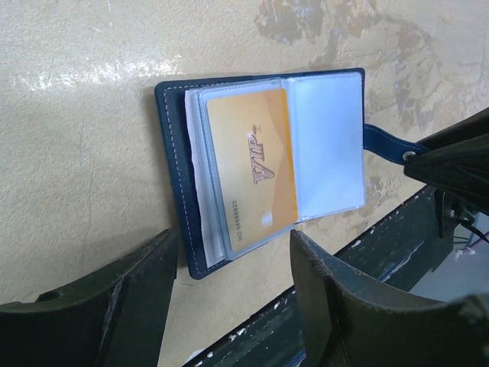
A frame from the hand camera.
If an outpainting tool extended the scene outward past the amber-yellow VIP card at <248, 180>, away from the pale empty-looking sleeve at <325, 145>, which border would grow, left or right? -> left
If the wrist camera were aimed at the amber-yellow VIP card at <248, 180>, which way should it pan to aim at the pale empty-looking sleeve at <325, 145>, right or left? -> right
